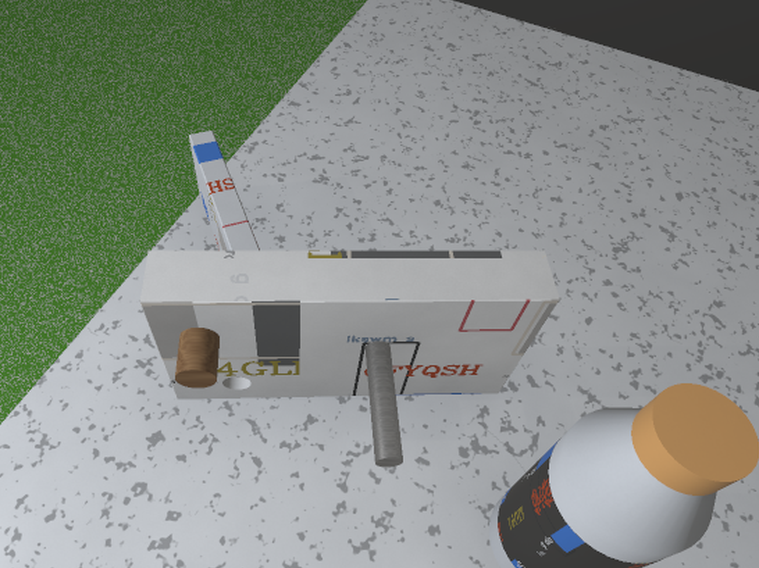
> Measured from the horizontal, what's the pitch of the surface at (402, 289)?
roughly 0 deg
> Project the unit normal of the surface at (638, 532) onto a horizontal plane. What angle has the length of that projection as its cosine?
roughly 25 deg
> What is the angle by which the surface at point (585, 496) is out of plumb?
roughly 25 deg
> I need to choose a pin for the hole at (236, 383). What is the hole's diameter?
roughly 1.4 cm
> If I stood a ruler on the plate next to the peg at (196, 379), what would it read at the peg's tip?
roughly 2.0 cm
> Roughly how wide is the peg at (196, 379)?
roughly 1.7 cm
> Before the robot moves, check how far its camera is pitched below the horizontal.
roughly 53 deg
